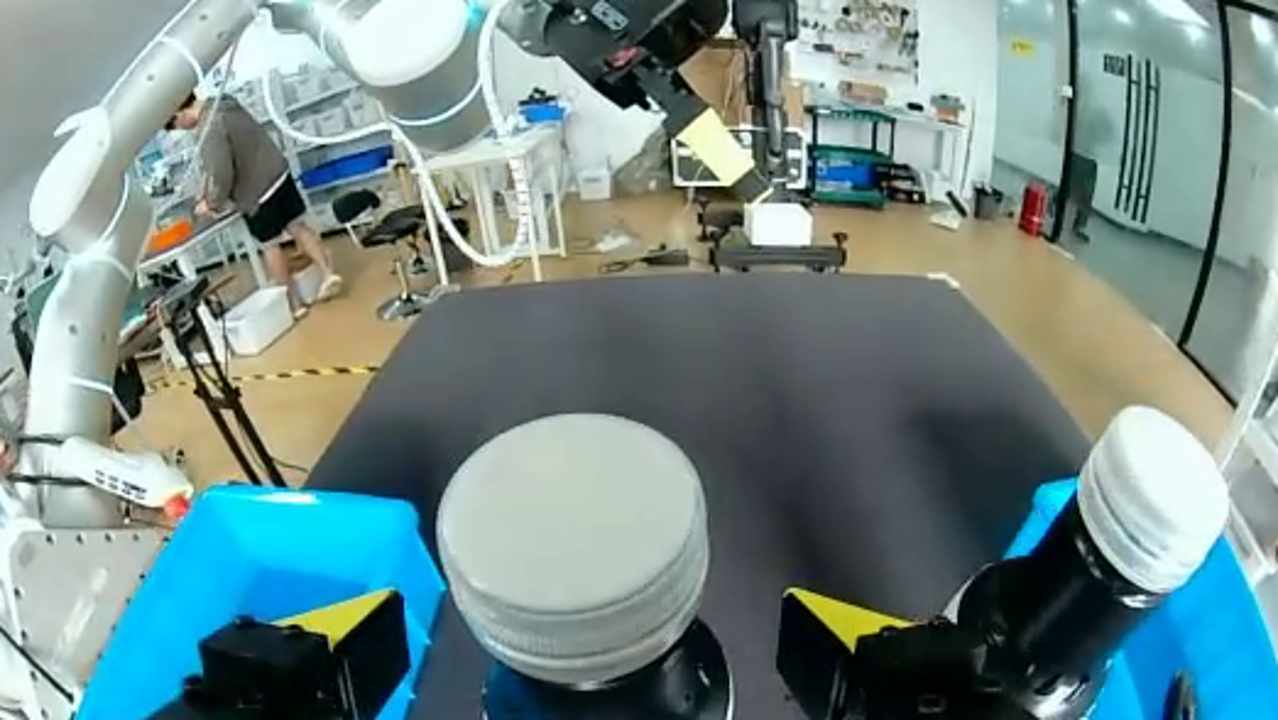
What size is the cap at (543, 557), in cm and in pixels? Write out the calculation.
True span: about 3.7 cm
Opposite edges: (449, 581), (705, 516)
Span in the image = sqrt((705 - 449)^2 + (581 - 516)^2) = 264 px
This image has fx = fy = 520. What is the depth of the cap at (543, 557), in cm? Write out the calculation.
Distance from the camera = focal length * true span / span in the image = 520 * 3.7 / 264 = 7.3 cm
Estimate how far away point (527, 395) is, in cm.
42.8
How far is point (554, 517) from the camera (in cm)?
7.1
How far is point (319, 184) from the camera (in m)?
3.471
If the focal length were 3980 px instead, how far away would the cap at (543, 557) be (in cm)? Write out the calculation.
Distance from the camera = focal length * true span / span in the image = 3980 * 3.7 / 264 = 55.8 cm
